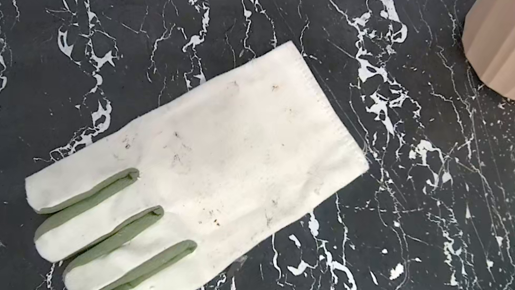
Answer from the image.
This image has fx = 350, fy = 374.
To group a napkin with the white glove, which side of the photo, right or left, should it be placed on?
left

If the wrist turned the camera toward the white glove, would it be turning left or right?
left

